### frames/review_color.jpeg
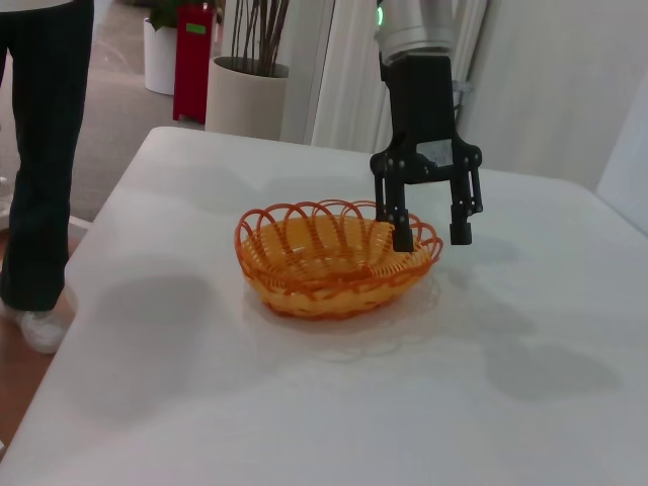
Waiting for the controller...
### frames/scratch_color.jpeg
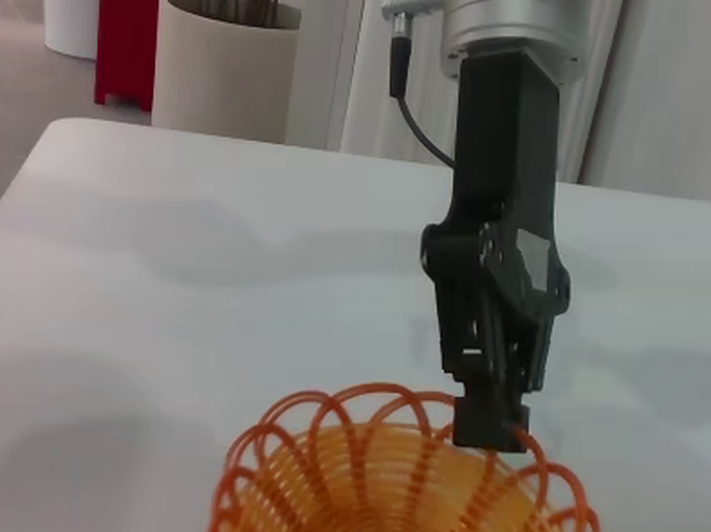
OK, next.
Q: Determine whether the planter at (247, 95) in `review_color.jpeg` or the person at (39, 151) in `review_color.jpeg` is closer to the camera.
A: The person
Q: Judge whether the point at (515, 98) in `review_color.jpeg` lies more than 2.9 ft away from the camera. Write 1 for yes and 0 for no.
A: 1
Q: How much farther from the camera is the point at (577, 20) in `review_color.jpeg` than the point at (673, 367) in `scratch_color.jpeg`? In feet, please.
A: 1.9 ft
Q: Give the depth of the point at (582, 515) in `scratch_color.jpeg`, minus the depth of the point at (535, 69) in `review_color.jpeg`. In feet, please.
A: -3.1 ft
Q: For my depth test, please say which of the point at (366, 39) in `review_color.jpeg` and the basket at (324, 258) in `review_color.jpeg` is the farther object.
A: The point at (366, 39) in `review_color.jpeg`
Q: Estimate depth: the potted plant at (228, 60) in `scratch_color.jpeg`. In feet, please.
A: 7.1 ft
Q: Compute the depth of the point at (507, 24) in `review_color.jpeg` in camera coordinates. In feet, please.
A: 4.8 ft
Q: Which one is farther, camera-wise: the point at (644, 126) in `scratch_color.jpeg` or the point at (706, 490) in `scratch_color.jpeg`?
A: The point at (644, 126) in `scratch_color.jpeg`
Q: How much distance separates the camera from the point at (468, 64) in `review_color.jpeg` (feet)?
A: 5.4 ft
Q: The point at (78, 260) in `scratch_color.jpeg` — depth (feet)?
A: 1.9 ft
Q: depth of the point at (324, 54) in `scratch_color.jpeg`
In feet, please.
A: 7.2 ft
